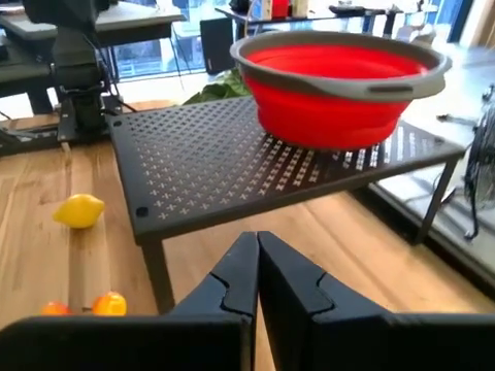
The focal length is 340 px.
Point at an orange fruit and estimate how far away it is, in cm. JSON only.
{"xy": [109, 305], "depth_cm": 31.4}
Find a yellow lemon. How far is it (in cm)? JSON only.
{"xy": [79, 210], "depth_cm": 42.2}
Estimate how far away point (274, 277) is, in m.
0.078
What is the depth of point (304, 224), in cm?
44.4
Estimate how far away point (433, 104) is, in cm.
300.5
